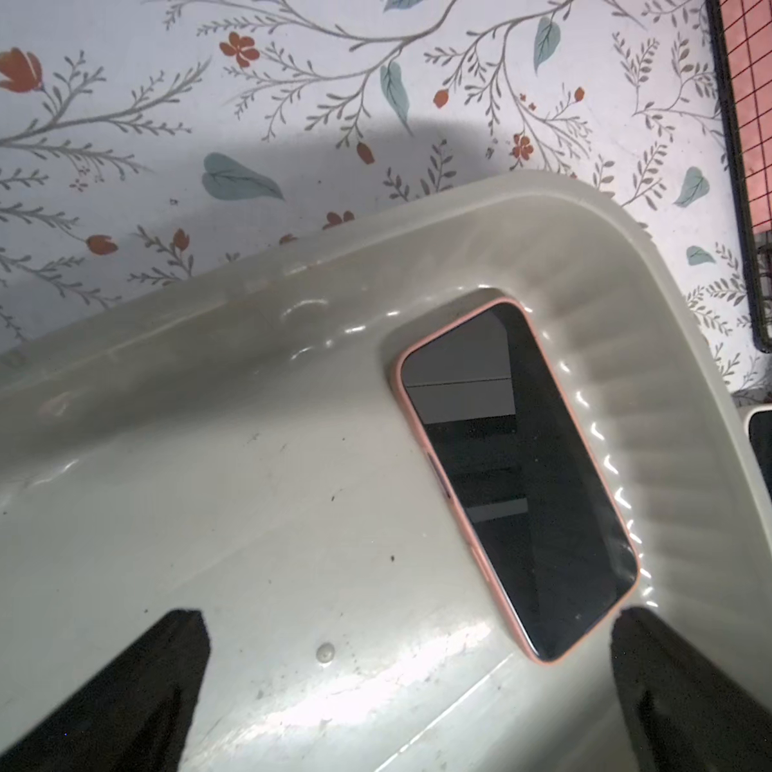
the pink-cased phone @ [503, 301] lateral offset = Right 4.8 centimetres.
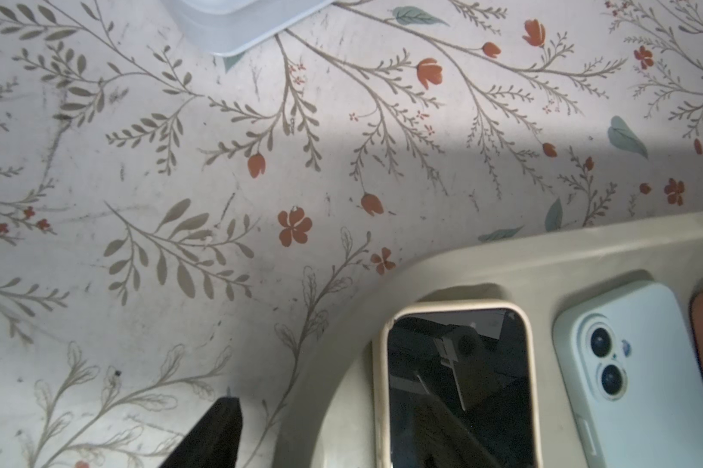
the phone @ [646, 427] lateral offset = Right 17.1 centimetres.
